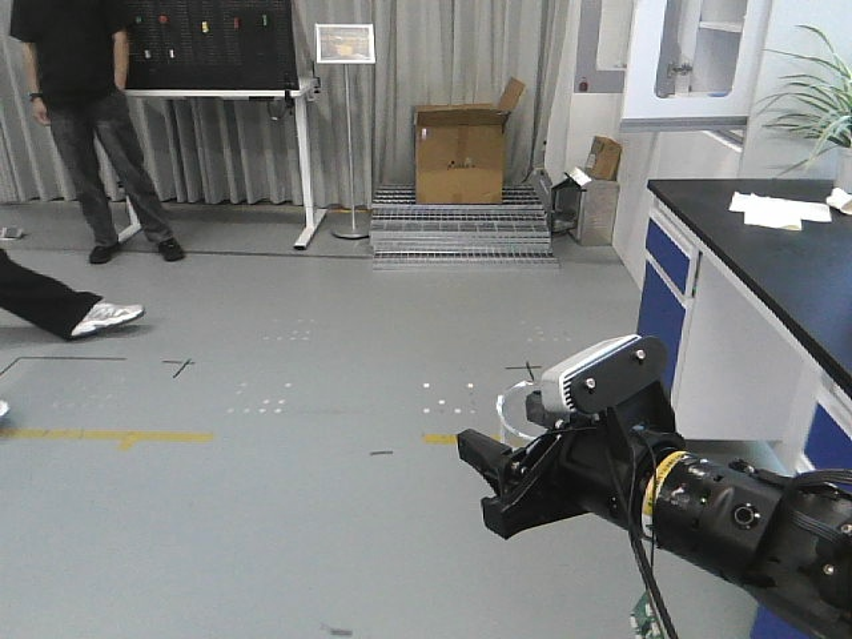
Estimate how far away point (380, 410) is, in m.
2.28
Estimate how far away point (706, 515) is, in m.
0.34
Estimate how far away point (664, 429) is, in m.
0.40
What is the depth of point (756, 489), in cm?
34.1
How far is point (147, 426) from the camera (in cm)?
221.3
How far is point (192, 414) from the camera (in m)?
2.27
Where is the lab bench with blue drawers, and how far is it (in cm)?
(746, 312), 179.7 cm
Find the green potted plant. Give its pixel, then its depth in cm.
(815, 105), 187.3 cm
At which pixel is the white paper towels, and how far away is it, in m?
(762, 211), 1.763 m
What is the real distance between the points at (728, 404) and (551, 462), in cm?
173.1
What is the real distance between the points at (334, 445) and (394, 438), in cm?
21.2
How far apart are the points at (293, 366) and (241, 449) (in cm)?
44.7
